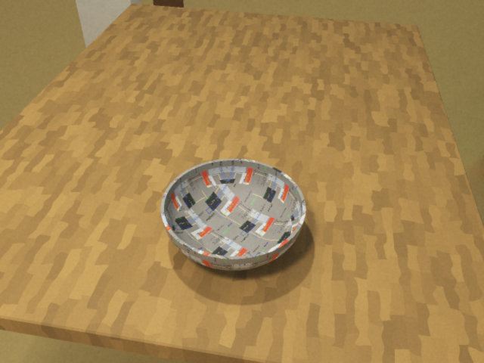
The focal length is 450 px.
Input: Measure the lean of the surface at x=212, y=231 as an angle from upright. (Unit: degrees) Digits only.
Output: 90
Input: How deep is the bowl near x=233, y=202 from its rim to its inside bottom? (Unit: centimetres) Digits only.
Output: 5.6
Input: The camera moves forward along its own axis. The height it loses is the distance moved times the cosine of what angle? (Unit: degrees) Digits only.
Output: 49
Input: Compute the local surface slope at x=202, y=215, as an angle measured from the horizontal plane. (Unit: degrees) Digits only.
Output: 31
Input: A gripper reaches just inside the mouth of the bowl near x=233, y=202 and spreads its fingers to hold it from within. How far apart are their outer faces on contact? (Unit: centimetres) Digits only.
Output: 16.6
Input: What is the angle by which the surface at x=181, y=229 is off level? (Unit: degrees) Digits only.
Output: 43
